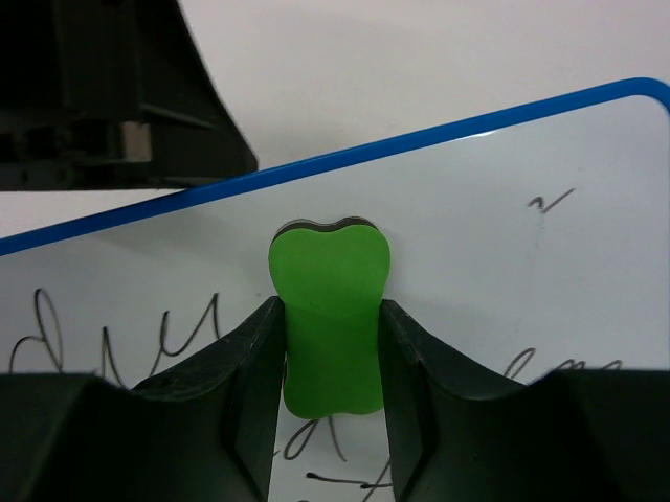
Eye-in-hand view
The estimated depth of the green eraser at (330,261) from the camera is 135 mm.
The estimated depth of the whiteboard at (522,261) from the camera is 149 mm.
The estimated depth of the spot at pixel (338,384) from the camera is 143 mm.
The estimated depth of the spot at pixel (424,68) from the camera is 323 mm.
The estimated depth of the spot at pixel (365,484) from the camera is 173 mm.
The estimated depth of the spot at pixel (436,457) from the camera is 63 mm.
